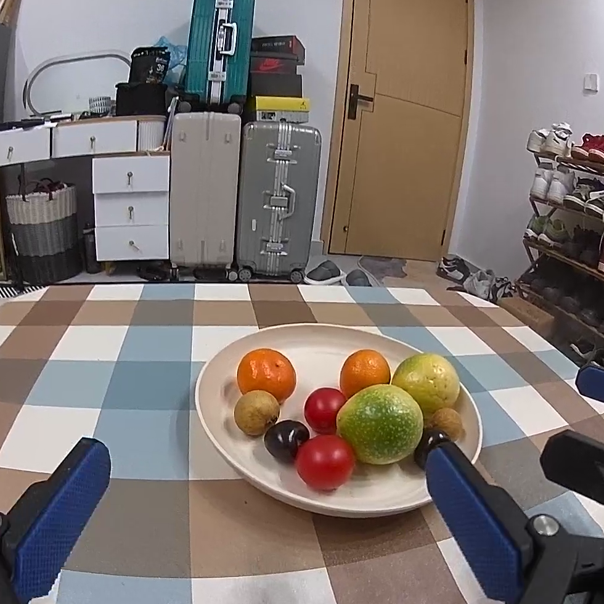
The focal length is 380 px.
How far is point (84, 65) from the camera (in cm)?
162.5
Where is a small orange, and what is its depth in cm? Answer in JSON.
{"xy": [265, 370], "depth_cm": 30.2}
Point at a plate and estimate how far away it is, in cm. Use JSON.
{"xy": [316, 350], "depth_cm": 39.0}
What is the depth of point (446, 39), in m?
1.907
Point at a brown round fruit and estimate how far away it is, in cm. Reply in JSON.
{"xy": [254, 412], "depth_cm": 26.8}
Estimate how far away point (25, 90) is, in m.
1.597
